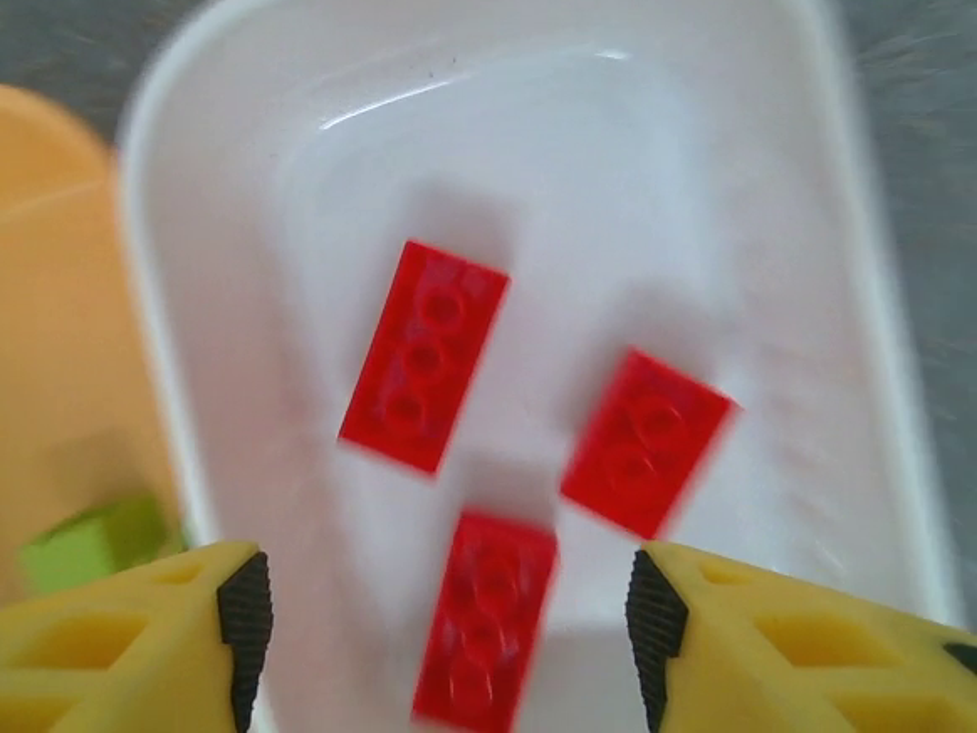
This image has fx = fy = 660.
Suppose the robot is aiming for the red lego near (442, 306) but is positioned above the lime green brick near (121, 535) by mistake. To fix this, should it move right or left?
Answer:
Right.
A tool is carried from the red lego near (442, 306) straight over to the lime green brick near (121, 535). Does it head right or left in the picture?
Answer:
Left.
